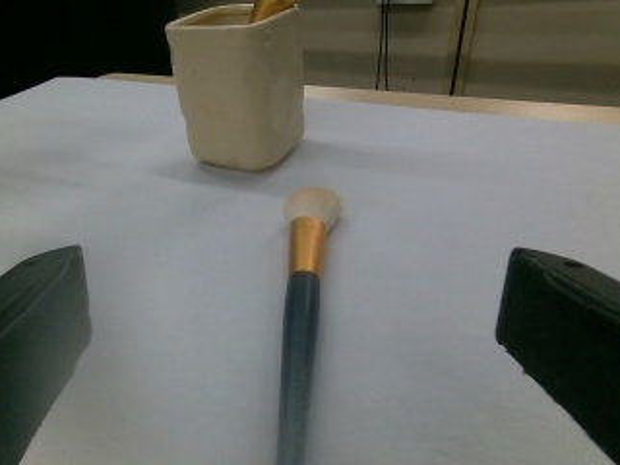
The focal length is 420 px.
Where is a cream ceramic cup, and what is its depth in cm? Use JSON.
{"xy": [235, 57], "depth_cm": 27.8}
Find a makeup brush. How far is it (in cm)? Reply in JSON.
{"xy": [312, 206], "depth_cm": 25.5}
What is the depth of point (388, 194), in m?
0.29
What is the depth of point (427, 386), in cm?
17.2
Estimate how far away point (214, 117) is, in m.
0.31
